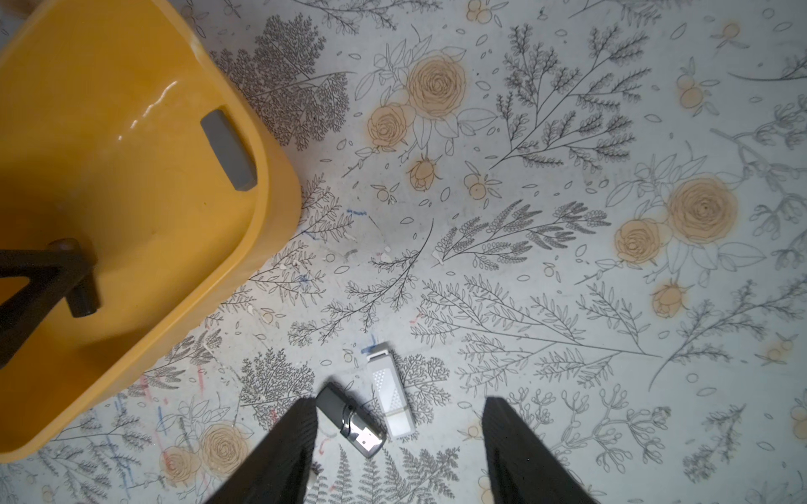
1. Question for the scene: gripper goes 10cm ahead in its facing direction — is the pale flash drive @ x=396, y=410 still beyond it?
No.
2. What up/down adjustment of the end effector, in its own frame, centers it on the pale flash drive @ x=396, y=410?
8.5cm down.
